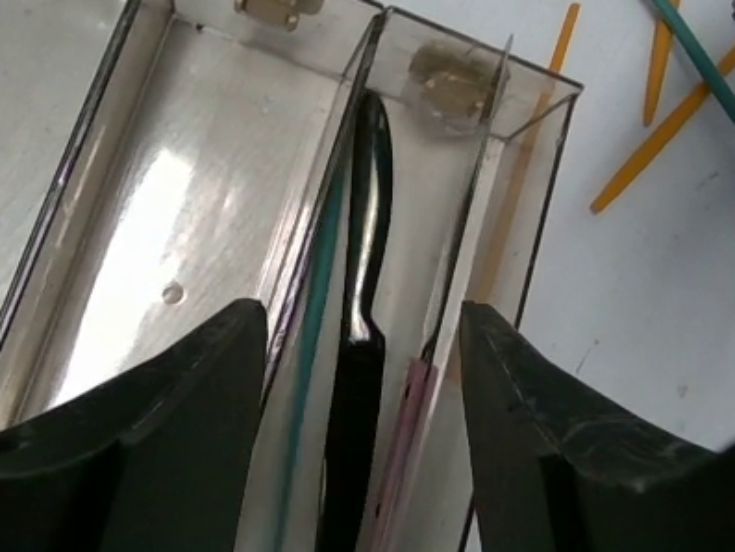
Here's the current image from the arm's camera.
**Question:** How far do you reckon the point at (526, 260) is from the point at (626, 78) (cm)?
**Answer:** 14.0 centimeters

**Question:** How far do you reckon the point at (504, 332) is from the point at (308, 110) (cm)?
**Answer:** 20.5 centimeters

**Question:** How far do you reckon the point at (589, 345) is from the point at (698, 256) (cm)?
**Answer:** 7.3 centimeters

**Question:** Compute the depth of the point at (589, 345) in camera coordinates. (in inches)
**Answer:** 12.8 inches

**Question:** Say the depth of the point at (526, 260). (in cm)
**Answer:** 26.0 centimeters

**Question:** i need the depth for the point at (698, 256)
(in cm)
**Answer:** 34.1 centimeters

